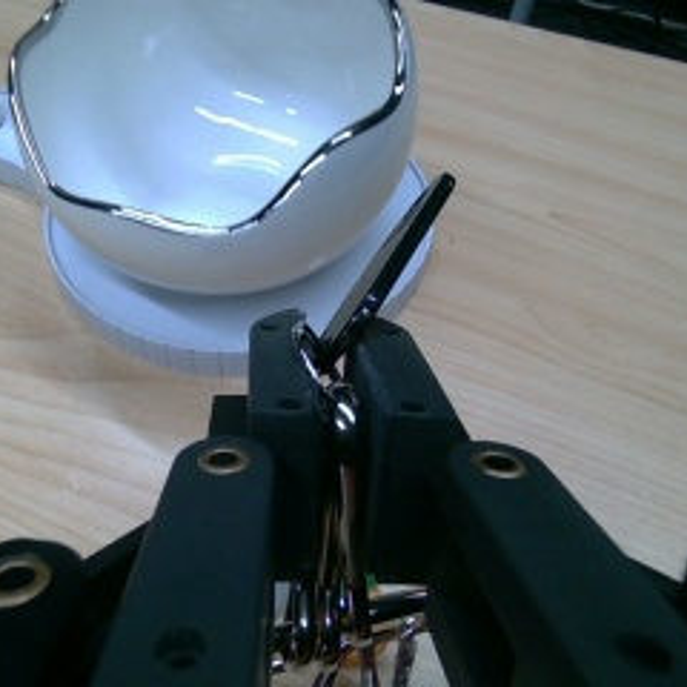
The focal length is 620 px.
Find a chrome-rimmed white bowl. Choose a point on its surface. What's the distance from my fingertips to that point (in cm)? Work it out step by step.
Where the fingertips would meet: at (322, 391), depth ~ 11.2 cm
Chrome-rimmed white bowl: at (218, 113), depth ~ 26.8 cm
Forward = object depth - fingertip depth = 26.8 - 11.2 = 15.6 cm
Right of the fingertips ~ -3.2 cm
Down from the fingertips ~ -10.9 cm
Straight-line distance = sqrt(forward**2 + right**2 + down**2) = sqrt(15.6**2 + (-3.2)**2 + (-10.9)**2) = 19.3 cm
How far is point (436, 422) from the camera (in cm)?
7.8
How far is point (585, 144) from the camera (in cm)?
32.0
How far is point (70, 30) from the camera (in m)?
0.22
